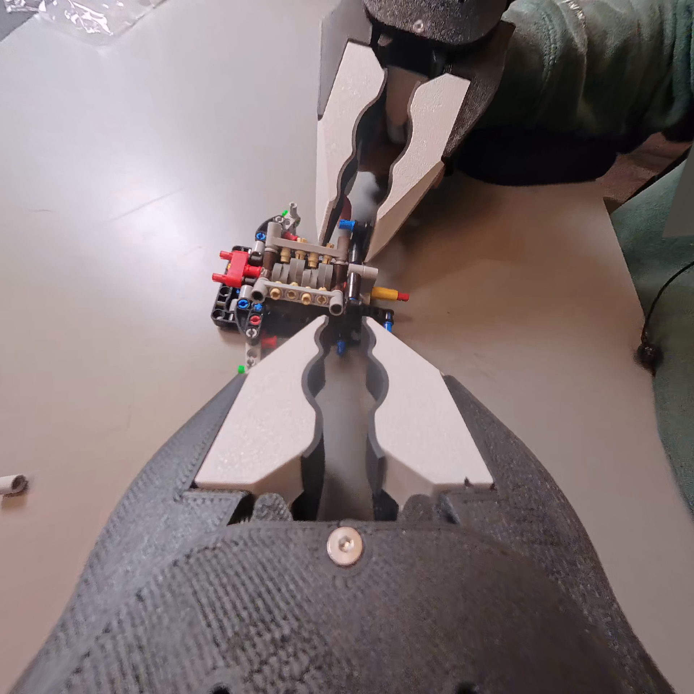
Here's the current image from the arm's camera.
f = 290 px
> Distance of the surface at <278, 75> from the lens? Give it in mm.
295
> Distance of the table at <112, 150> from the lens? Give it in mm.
221
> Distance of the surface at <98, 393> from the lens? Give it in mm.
150
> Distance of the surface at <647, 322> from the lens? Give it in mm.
220
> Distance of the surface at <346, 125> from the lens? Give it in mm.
155
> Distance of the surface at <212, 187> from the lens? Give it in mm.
220
